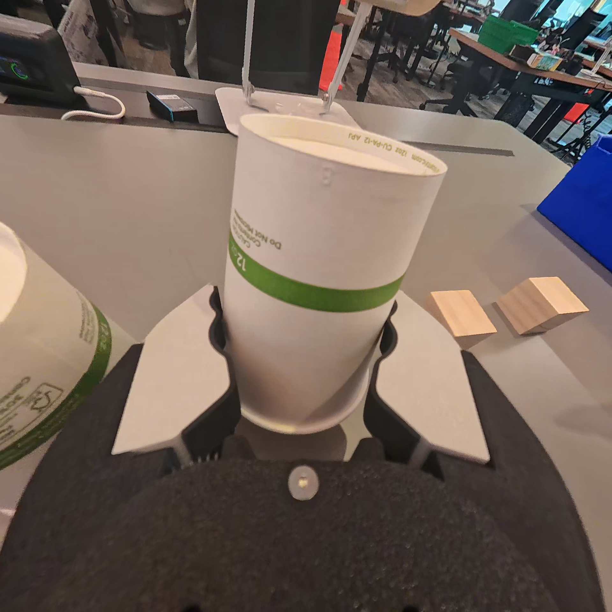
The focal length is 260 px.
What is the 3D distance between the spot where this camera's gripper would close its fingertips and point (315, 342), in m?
0.061

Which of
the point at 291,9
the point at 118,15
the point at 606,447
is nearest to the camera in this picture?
the point at 606,447

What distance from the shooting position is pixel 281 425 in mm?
113

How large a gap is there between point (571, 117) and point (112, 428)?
5.918 m

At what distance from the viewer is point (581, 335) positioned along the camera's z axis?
26.0cm

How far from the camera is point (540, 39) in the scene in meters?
2.491

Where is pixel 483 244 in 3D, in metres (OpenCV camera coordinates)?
(0.220, -0.076, 0.318)

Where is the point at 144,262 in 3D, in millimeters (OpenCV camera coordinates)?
(-129, -34, 204)

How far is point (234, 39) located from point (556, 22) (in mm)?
5901

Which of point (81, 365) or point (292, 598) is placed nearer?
point (292, 598)

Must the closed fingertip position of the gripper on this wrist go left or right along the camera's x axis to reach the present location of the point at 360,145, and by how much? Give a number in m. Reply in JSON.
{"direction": "right", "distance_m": 0.020}

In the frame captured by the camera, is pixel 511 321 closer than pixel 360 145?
No

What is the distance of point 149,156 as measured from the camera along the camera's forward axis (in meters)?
0.283

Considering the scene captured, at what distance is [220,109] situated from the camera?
1.244ft

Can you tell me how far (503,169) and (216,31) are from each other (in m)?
0.965

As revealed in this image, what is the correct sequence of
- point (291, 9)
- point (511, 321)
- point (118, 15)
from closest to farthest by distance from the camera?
point (511, 321), point (291, 9), point (118, 15)

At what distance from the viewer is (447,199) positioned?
14.36 inches

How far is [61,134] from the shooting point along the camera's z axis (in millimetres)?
272

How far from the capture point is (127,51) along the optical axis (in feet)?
7.243

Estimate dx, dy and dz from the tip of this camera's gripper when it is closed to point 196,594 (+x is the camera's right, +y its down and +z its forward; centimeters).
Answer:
(-1.5, 5.1, -10.7)

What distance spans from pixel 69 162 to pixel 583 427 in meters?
0.507

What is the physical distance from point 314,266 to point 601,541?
252mm

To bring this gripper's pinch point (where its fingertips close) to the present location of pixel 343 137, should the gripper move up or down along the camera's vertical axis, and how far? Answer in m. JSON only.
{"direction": "up", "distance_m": 0.051}

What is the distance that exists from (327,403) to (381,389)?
0.041 meters

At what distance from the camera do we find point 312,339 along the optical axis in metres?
0.086

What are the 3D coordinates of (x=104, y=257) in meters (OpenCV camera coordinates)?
(-0.157, -0.038, 0.200)

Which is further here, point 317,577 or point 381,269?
point 381,269
